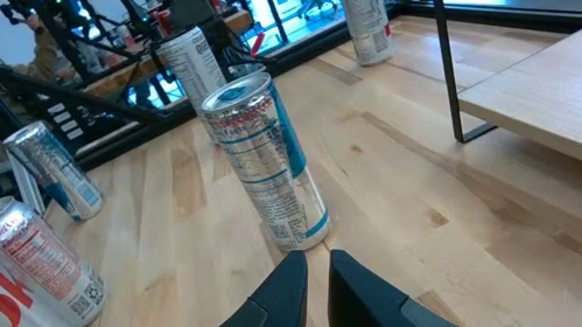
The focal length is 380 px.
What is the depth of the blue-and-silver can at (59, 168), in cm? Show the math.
Physical size ≈ 5.3 cm
Edges: (40, 185), (72, 158)
Size in pixels = sqrt((72 - 40)^2 + (185 - 158)^2) = 42 px
Depth = focal length * physical size / size in pixels = 380 * 5.3 / 42 = 48.0 cm
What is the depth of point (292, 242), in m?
0.294
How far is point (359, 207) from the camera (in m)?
0.300
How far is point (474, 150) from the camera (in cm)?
31.2
